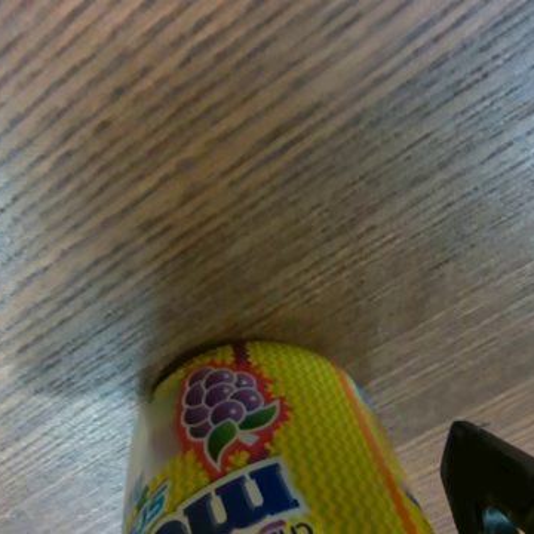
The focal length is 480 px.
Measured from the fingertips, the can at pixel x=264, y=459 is 0.7 in away.
